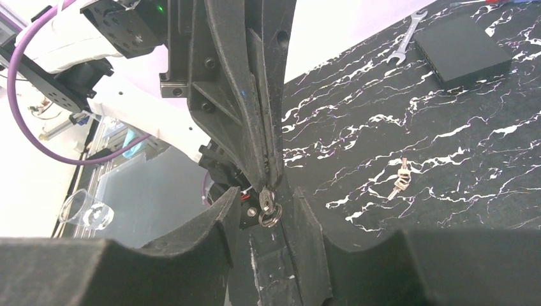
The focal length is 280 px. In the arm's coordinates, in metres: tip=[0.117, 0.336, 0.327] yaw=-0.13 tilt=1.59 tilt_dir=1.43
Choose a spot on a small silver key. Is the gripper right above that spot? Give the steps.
Small silver key: pixel (404, 173)
Spot straight below the gripper: (256, 188)
Gap right in the image ≈ 0.109 m
Gap up in the image ≈ 0.179 m
Image right, in the arm's axes = (cos(yaw), sin(yaw)) = (cos(-0.13), sin(-0.13)) = (0.992, -0.130)
Image up, in the arm's axes = (-sin(yaw), cos(yaw)) = (0.130, 0.992)
Move = gap right × image right + gap up × image up = 0.109 × (0.992, -0.130) + 0.179 × (0.130, 0.992) = (0.131, 0.163) m
Goal = tip + move = (0.117, 0.336) + (0.131, 0.163) = (0.248, 0.499) m
Distance to move = √(0.131² + 0.163²) = 0.209 m
Lined up (within 0.02 m)? 0.209 ≥ 0.02, so no
